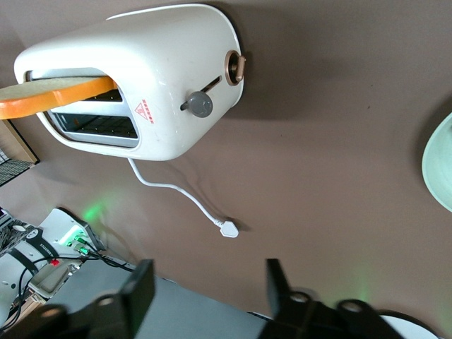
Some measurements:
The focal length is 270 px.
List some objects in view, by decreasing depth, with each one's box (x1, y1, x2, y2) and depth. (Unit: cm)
1. white toaster: [15, 4, 244, 160]; 23.7 cm
2. orange bread slice: [0, 76, 117, 119]; 21.5 cm

